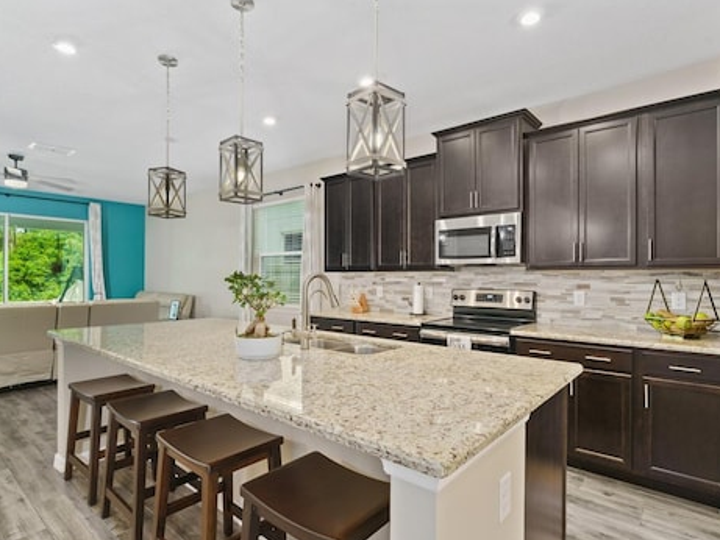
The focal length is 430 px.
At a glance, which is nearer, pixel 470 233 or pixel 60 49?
pixel 60 49

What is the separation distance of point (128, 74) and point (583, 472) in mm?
4094

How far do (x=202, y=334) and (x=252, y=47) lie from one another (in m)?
1.76

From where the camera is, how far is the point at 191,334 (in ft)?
8.36

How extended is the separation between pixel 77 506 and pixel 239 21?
280cm

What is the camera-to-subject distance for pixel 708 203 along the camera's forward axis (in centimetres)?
253

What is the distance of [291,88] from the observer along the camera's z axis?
3284 mm

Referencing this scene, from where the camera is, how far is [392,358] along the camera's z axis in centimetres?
188

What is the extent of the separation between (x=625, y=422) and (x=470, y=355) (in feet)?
4.39

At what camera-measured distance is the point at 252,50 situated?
2741mm

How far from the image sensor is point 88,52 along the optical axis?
2.81 m

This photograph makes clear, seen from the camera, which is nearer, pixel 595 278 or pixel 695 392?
pixel 695 392

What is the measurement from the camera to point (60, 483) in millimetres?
2593

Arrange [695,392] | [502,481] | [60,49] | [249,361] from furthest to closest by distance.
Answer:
[60,49] > [695,392] > [249,361] > [502,481]

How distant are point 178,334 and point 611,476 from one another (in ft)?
9.24

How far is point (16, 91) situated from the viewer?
3391 mm

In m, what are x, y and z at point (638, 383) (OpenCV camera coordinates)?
(1.65, 0.67, 2.50)

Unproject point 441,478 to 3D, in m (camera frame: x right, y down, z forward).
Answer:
(0.16, 0.42, 0.84)

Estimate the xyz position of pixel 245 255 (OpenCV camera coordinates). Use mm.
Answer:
(-1580, -194, 6053)

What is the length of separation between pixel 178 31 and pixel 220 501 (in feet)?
8.69

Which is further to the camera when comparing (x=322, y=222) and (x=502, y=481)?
(x=322, y=222)

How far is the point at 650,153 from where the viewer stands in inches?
108

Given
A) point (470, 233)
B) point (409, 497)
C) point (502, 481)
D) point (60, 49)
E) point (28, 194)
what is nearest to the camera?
point (409, 497)
